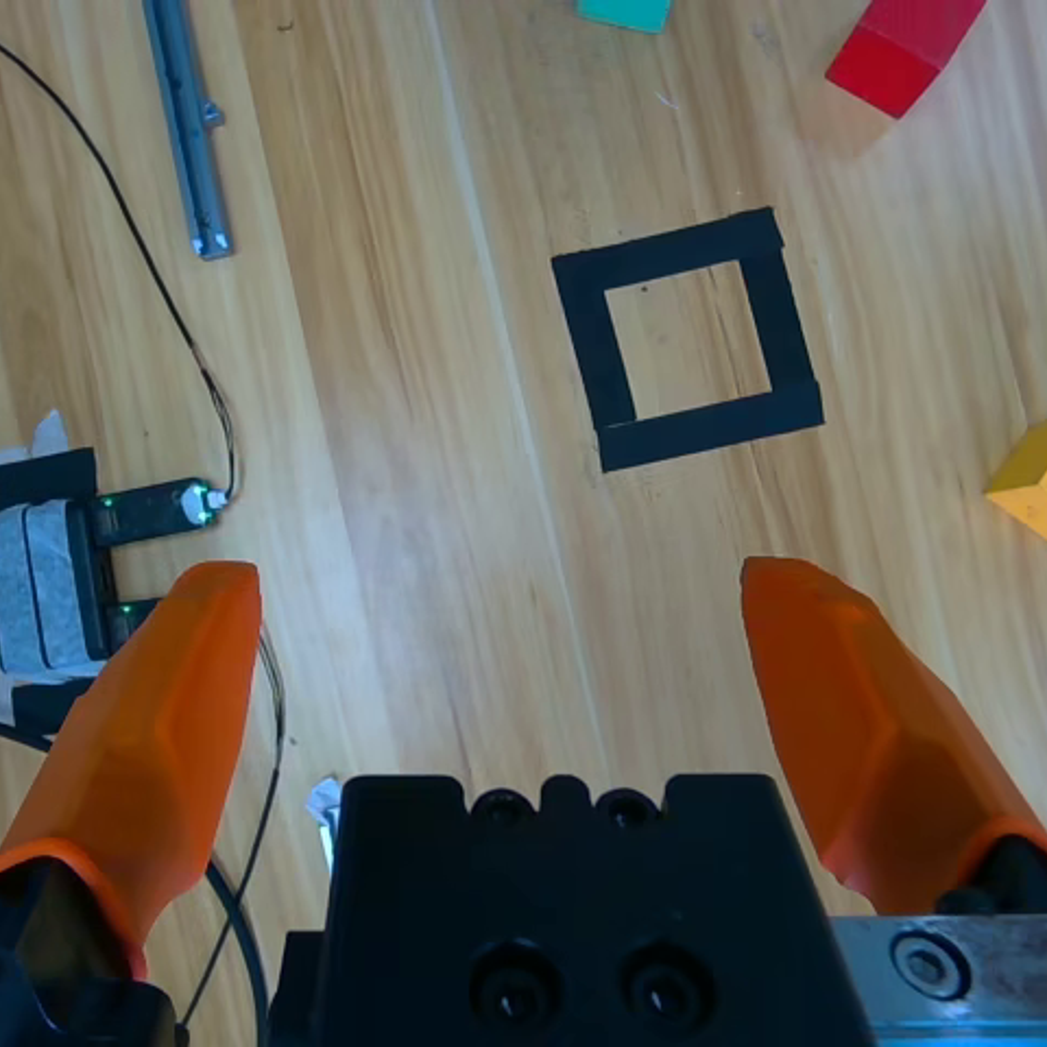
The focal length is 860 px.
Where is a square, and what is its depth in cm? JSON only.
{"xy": [664, 247], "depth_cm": 38.9}
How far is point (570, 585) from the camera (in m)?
0.39
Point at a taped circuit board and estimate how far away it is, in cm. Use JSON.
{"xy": [53, 576], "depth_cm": 37.6}
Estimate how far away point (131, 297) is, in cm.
39.9
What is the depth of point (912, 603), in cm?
38.0
